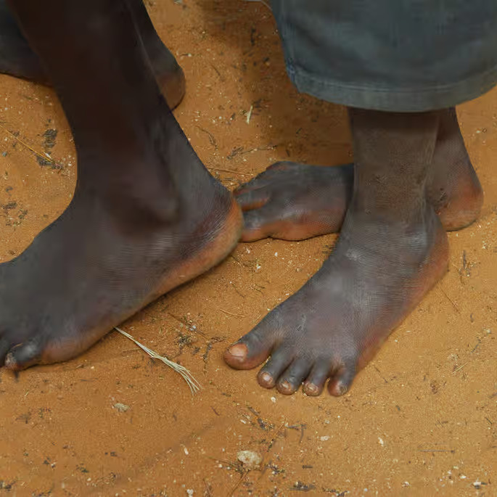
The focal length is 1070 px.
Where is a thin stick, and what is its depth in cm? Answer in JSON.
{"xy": [168, 363], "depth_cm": 92.4}
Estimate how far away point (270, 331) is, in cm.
93.4
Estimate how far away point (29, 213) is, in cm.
106.0
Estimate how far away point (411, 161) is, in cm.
88.0
